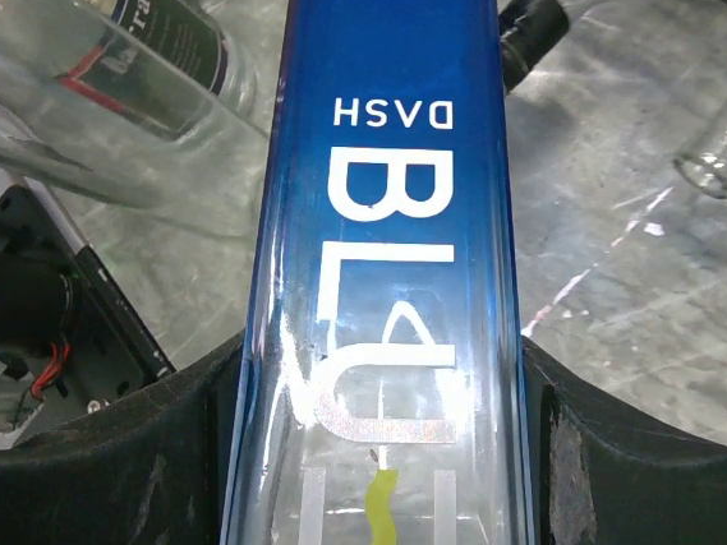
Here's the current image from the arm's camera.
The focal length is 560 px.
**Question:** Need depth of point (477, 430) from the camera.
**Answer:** 10.7 centimeters.

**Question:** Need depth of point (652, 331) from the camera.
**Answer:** 25.6 centimeters.

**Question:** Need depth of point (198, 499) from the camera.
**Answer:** 9.9 centimeters.

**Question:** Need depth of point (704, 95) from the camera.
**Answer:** 26.4 centimeters.

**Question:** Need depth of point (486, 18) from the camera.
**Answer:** 14.9 centimeters.

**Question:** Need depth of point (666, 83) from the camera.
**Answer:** 27.2 centimeters.

